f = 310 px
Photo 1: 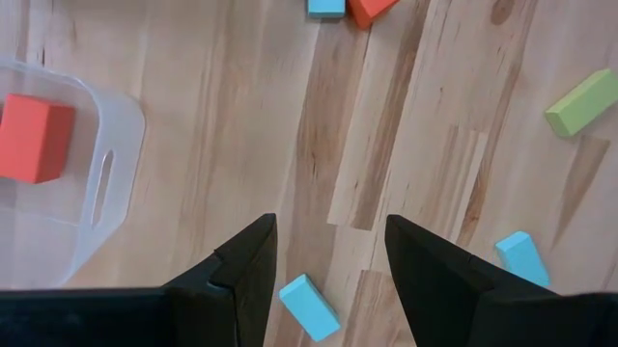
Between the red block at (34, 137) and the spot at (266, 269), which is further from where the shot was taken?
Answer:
The red block at (34, 137).
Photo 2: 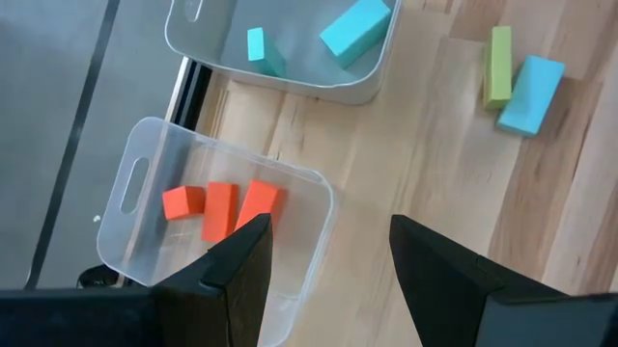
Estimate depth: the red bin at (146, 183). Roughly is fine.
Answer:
Around 0.31m.
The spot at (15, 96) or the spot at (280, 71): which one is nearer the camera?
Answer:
The spot at (280, 71).
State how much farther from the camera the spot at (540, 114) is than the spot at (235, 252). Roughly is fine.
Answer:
Around 0.18m.
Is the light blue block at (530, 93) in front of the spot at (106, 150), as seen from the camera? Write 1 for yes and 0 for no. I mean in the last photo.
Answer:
1
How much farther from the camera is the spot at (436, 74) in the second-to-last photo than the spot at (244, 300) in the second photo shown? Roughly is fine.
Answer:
0.20m.
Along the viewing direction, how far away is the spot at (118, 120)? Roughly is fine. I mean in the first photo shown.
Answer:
Around 0.21m.
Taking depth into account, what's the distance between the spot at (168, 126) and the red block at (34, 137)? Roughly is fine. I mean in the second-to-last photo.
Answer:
Around 0.09m.
